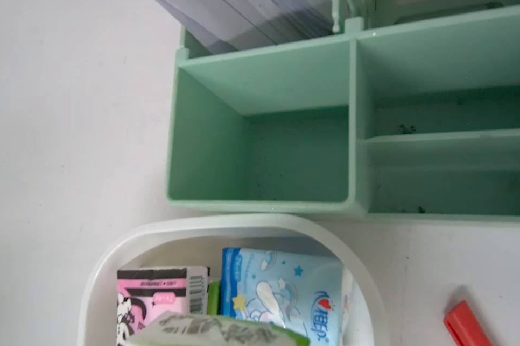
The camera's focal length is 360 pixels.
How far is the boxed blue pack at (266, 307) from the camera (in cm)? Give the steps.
Real size ≈ 6.8 cm
Edge pixels: (221, 303), (343, 316)
Size in the image = sqrt((343 - 221)^2 + (316 - 303)^2) = 123 px
Distance = focal length * real size / size in the image = 360 * 6.8 / 123 = 19.9 cm
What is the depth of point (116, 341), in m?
0.202
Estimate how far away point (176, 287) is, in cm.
18.2
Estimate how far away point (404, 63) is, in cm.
15.4
